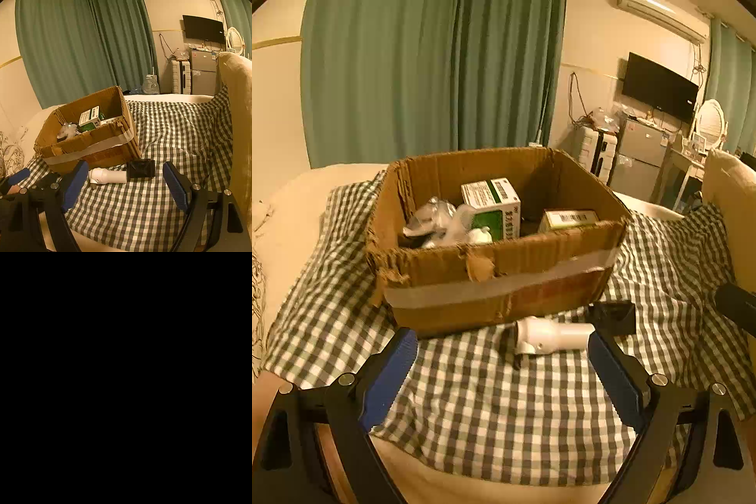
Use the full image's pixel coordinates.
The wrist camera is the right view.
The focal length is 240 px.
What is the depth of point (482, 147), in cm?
206.8
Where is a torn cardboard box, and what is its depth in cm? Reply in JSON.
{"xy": [495, 271], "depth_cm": 19.9}
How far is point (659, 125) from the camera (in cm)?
149.6
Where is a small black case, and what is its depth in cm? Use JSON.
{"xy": [611, 316], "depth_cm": 27.9}
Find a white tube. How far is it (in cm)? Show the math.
Location: (550, 340)
Opposite edges: (554, 351), (556, 321)
Apparent size = √((556 - 554)² + (351 - 321)²) = 30 px
True size ≈ 3.4 cm
Depth = focal length × true size / apparent size = 240 × 3.4 / 30 = 27.2 cm
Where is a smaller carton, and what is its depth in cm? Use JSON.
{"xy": [570, 218], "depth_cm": 28.7}
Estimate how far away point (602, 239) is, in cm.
22.2
